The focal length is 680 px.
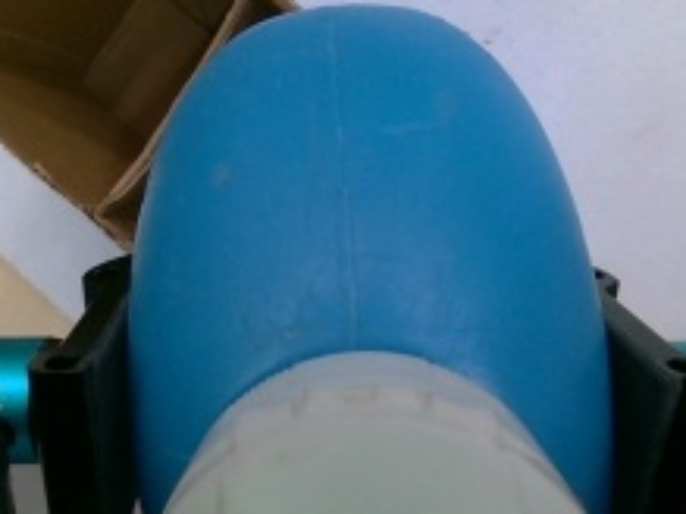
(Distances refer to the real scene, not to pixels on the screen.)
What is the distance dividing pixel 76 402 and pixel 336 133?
46 millimetres

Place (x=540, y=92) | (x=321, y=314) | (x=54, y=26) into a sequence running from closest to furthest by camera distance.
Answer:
(x=321, y=314), (x=54, y=26), (x=540, y=92)

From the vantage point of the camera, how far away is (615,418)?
91 millimetres

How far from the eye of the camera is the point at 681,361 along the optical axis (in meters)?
0.085

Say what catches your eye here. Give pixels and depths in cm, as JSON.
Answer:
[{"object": "bottle", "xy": [371, 242], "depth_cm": 8.1}]

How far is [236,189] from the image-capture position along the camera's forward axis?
8.5cm

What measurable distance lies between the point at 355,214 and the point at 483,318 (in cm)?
1.9

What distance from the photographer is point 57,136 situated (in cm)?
26.5

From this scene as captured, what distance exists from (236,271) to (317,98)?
26mm

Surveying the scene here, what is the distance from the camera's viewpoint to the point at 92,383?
7.6cm

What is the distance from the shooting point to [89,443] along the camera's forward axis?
7.7 cm

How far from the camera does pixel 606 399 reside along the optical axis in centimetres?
9.0

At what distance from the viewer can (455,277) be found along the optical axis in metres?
0.081

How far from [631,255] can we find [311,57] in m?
0.334

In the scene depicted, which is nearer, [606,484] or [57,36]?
[606,484]

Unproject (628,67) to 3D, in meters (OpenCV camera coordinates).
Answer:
(0.147, -0.098, 0.371)

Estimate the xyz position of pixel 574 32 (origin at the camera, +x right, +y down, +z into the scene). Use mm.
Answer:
(119, -116, 370)

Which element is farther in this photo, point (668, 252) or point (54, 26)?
point (668, 252)
